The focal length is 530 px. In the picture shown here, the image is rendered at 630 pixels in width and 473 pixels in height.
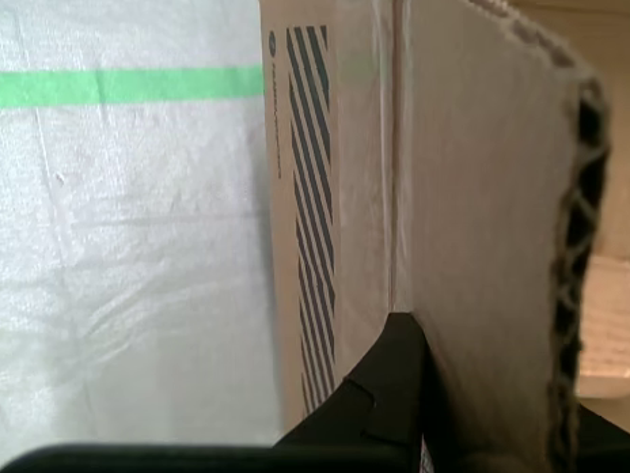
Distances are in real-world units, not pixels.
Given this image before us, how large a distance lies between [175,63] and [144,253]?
4.37 inches

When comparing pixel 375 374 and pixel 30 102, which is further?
pixel 30 102

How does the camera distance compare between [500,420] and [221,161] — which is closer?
[500,420]

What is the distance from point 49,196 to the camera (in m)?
0.295

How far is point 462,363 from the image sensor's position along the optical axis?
76 mm

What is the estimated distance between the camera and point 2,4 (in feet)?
0.971

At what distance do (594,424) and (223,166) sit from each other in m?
0.286

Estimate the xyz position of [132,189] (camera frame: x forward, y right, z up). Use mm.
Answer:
(308, -100, 26)

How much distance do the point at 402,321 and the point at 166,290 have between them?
0.234 meters

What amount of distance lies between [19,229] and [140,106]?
0.090 m

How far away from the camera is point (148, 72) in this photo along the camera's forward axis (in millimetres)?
315

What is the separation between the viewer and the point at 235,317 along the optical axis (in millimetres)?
319

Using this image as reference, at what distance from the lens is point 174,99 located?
31.8cm

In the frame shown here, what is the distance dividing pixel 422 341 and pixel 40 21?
29.8cm

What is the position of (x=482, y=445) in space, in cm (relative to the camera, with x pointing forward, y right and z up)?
(6.6, 2.2, -2.7)

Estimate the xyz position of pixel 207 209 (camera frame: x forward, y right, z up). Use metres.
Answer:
(0.319, -0.062, 0.015)

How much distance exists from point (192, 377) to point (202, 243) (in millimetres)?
76

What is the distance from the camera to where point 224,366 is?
315 millimetres

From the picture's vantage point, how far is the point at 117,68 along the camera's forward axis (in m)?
0.310

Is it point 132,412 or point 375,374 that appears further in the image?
point 132,412

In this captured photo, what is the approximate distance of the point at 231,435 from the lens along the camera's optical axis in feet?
1.027
